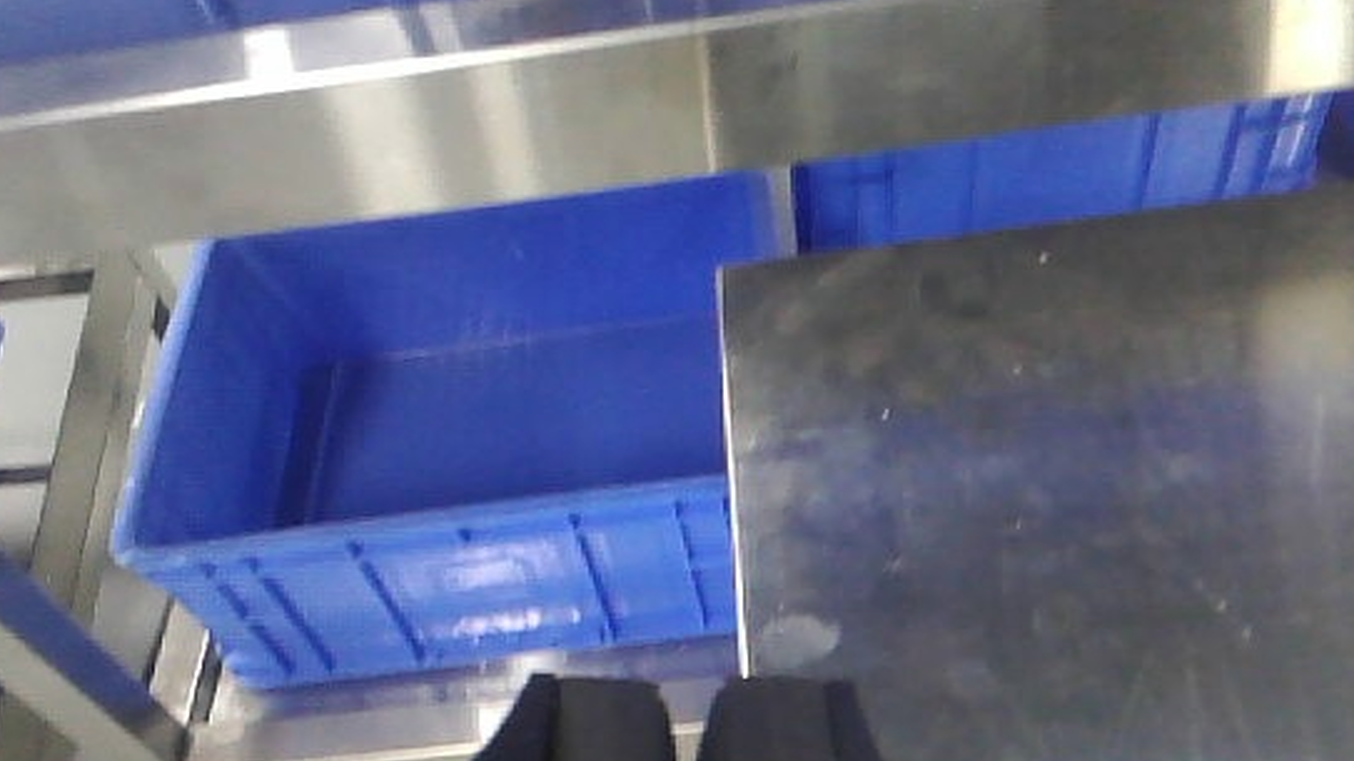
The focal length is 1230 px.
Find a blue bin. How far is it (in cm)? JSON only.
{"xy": [1195, 155], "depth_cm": 92.7}
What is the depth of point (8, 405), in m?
1.49
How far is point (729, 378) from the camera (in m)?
0.46
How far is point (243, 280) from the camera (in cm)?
100.1
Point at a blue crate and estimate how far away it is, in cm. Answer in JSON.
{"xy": [430, 447], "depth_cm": 103.1}
